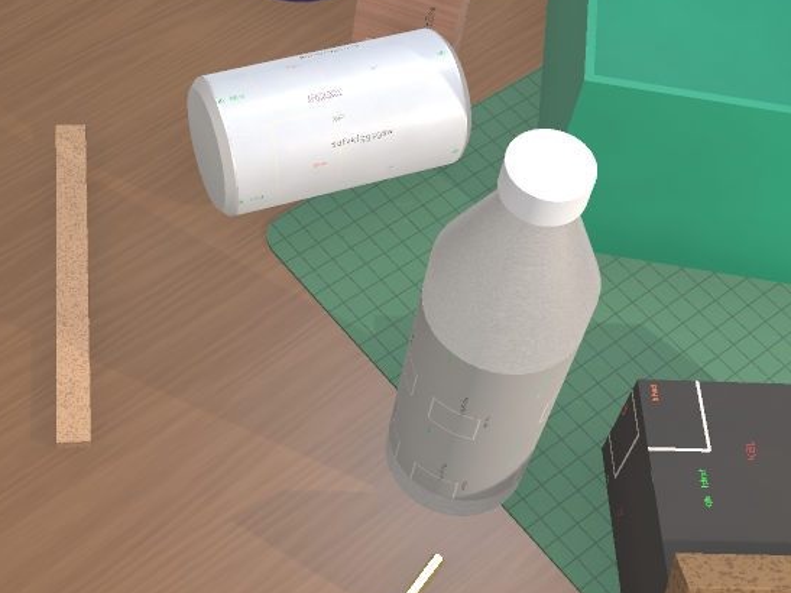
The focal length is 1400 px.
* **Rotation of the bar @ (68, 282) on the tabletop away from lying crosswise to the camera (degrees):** 82
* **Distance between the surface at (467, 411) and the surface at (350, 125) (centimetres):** 17.2
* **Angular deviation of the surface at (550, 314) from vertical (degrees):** 24
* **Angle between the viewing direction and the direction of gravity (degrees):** 35
